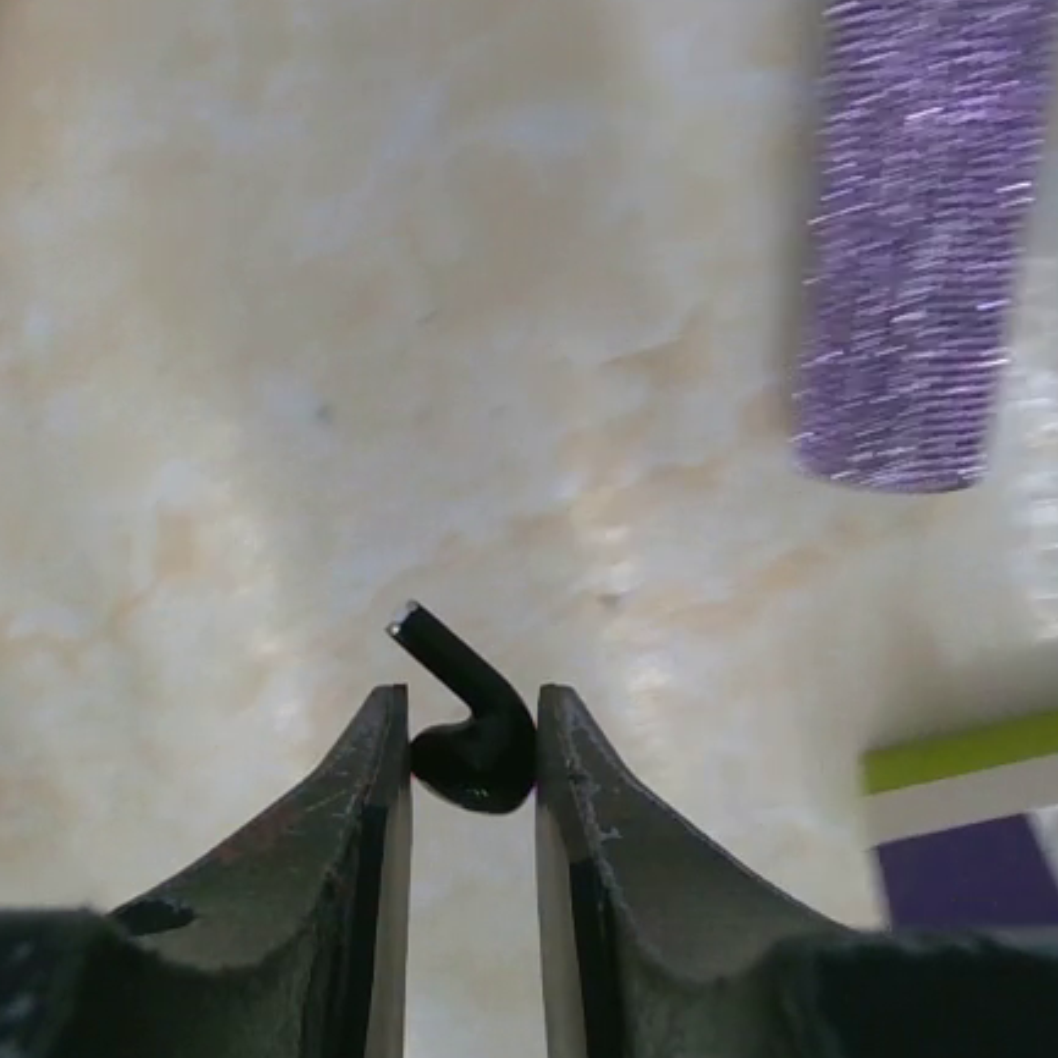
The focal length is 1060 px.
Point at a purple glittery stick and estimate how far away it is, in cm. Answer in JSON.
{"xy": [937, 25], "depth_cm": 17.8}
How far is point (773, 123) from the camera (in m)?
0.219
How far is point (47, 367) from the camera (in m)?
0.277
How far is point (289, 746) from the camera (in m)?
0.292
